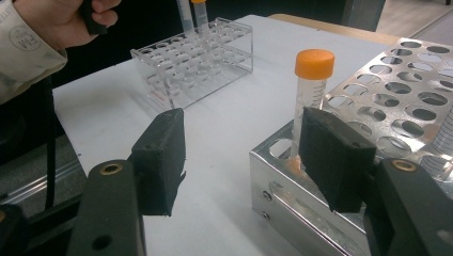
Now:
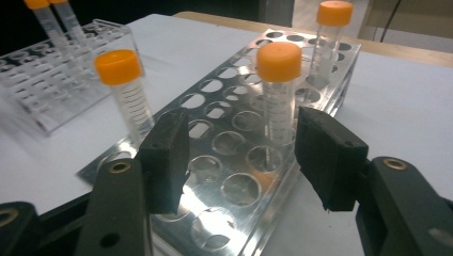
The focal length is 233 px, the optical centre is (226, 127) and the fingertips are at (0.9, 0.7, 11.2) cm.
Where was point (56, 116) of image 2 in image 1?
[182, 100]
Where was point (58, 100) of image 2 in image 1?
[186, 87]
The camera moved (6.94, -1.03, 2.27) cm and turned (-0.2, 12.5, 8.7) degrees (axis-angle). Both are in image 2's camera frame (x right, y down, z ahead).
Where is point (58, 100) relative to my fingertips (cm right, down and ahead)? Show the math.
Same point in image 1: (186, 87)
Lens distortion: small
Corrected for the turn = (186, 87) rotated by (0.2, -12.5, -8.7) degrees = (125, 94)
Parallax in x = 125 − 58 = 67 px
Pixels from centre = 125 − 226 = -101 px
Depth = (focal length × move right − pixels from centre × move ahead) / parallax = (233 × 6.94 − (-101) × 2.27) / 67 = (1617.02 − (-229.27)) / 67 = 1846.29 / 67 = 27.6 cm
Right of the camera ≈ -20.1 cm
Down from the camera ≈ -3.3 cm
From the fingertips = (right, down, depth) − fingertips = (-20.1, -3.3, 27.6) − (0.9, 0.7, 11.2) = (-21.0, -4.0, 16.4) cm
Between the fingers? no
